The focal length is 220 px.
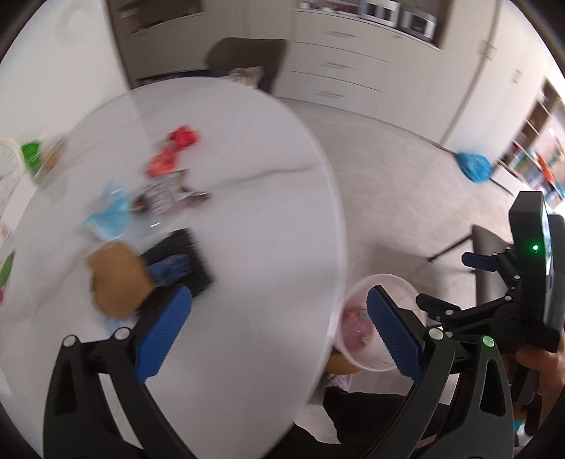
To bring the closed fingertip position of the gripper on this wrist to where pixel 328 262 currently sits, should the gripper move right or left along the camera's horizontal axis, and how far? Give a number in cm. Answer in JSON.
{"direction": "right", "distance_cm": 6.9}

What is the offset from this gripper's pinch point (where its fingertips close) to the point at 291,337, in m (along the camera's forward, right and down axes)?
(0.113, 0.017, 0.096)

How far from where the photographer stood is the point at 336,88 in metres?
1.572

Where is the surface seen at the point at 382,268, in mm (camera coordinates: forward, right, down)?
(1062, 556, 205)

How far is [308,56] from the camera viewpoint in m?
1.363

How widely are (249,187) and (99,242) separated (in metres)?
0.298

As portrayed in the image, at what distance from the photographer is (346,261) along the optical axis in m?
1.081

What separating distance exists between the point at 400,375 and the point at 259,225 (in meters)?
1.082

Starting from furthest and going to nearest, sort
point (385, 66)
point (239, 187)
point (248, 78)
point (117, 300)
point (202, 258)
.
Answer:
point (385, 66) → point (248, 78) → point (239, 187) → point (202, 258) → point (117, 300)

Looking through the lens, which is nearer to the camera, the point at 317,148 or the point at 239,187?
the point at 239,187

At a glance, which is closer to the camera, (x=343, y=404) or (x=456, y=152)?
(x=343, y=404)

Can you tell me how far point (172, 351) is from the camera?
0.226 meters

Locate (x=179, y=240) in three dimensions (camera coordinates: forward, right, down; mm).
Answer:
(280, -138, 14)

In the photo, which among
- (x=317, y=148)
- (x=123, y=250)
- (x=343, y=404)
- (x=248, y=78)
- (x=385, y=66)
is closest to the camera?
(x=123, y=250)

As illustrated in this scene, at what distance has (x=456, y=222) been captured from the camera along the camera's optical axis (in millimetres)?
1223

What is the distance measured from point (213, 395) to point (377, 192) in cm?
139.8

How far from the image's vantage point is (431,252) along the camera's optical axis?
1.106m

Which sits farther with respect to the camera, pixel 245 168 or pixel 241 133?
pixel 241 133

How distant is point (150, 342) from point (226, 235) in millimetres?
245

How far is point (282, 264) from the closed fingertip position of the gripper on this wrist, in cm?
15.9

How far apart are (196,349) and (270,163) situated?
0.319 metres

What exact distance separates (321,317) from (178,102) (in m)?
0.648

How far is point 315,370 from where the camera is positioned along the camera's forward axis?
0.732ft

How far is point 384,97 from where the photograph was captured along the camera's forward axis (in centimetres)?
147.0

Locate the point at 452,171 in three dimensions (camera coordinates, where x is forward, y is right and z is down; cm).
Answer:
(149.1, 162.0, -54.2)

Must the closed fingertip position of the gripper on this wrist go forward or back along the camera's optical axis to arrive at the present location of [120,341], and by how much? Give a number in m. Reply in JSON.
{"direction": "back", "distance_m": 0.071}

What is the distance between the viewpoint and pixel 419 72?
1117 millimetres
